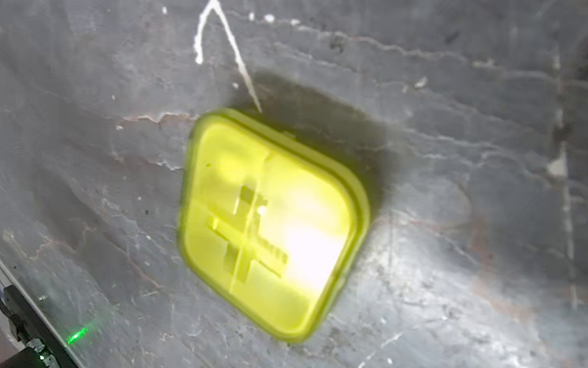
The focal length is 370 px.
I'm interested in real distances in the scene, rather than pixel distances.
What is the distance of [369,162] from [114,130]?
0.14 meters

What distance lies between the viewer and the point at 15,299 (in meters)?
0.36

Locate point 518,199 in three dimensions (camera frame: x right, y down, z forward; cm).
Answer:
(5.8, 0.5, 11.2)

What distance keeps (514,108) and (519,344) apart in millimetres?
65

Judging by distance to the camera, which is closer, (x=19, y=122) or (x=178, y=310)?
(x=178, y=310)

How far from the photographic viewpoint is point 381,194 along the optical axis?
130 mm

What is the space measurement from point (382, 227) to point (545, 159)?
0.05 m

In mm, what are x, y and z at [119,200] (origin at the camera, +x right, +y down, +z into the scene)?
(-106, 9, 209)

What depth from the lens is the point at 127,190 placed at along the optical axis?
20.2 cm

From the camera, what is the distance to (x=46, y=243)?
287 mm

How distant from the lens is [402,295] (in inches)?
5.34

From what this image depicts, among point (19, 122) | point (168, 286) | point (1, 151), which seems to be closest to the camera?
point (168, 286)

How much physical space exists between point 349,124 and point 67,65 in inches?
6.66

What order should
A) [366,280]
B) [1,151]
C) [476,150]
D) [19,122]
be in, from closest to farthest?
[476,150] → [366,280] → [19,122] → [1,151]

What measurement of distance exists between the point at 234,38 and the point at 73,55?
11.3 cm

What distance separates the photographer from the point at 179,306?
0.21m

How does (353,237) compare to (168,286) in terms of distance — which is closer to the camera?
(353,237)

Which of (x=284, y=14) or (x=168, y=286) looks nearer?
(x=284, y=14)

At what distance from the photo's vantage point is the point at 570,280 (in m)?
0.11

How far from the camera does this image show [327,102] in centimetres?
13.1

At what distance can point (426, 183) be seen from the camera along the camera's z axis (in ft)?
0.40

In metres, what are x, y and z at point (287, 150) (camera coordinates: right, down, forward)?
(-0.003, -0.010, 0.124)

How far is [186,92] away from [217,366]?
14.4cm
